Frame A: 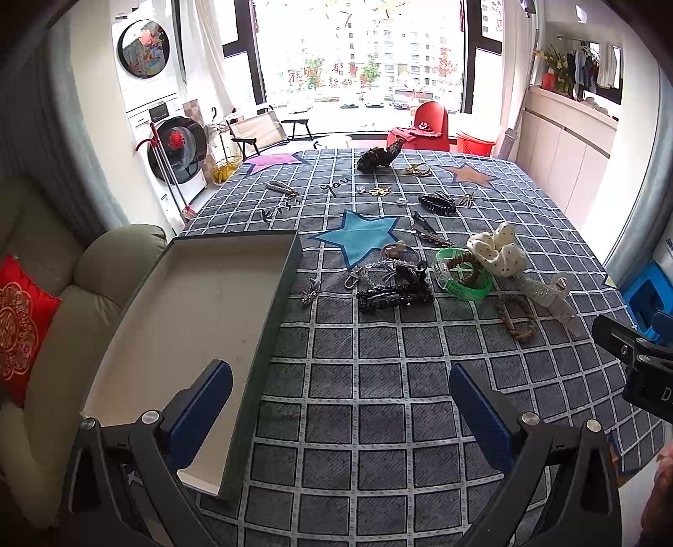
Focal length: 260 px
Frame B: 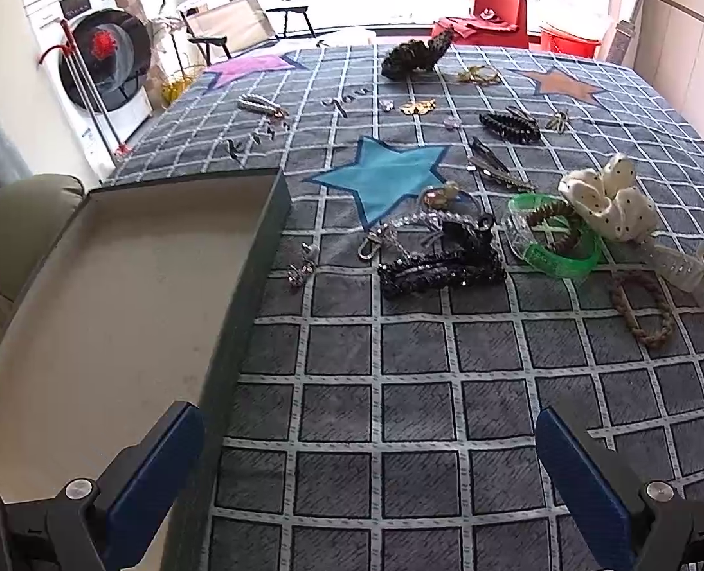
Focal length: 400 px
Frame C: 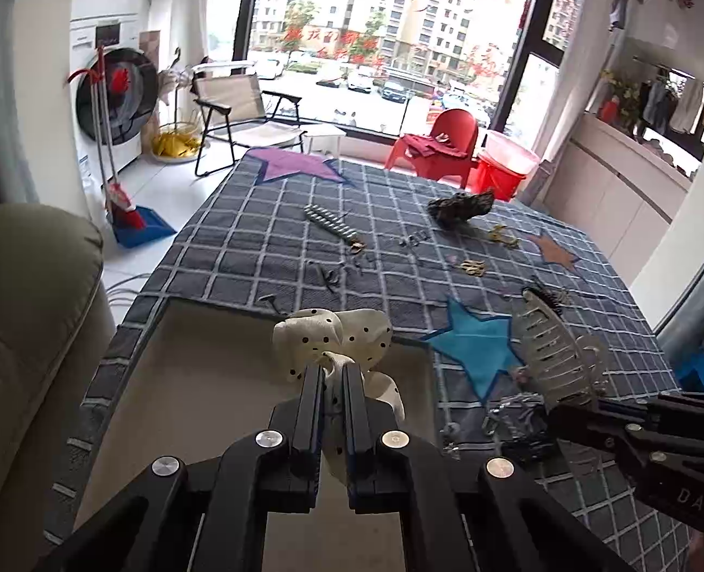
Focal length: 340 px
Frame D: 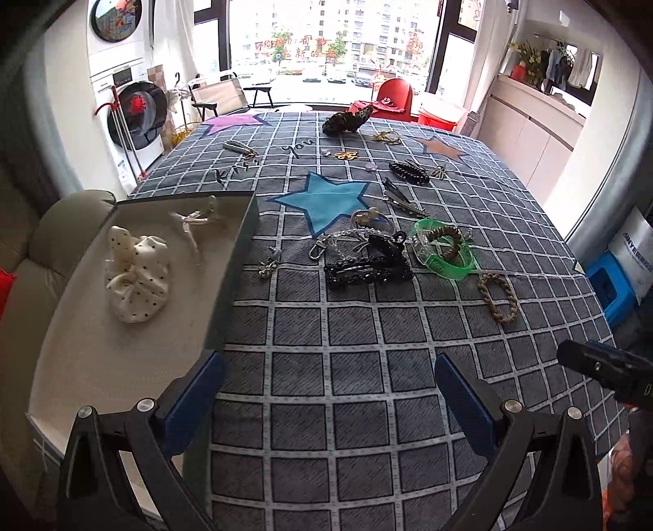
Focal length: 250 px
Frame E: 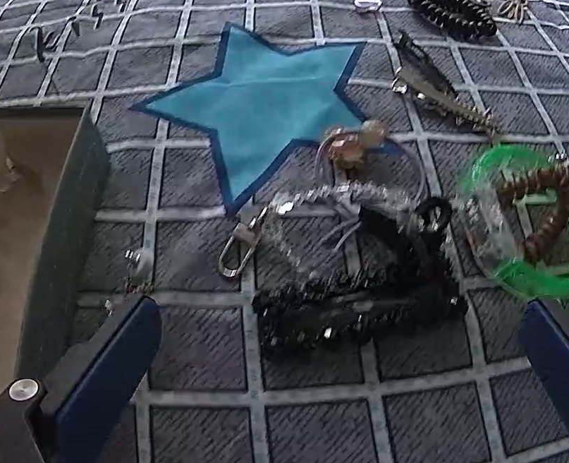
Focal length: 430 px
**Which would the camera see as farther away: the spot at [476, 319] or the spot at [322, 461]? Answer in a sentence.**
The spot at [476, 319] is more distant.

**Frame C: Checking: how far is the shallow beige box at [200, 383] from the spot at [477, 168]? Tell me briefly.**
About 211.5cm apart.

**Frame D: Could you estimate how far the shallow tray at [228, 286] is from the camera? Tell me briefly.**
Close to 18.9cm.

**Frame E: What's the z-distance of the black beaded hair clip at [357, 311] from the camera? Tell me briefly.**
Roughly 16.0cm.

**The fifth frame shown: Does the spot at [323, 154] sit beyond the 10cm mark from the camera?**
Yes.

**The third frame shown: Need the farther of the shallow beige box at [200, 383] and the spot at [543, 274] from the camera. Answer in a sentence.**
The spot at [543, 274] is the more distant one.

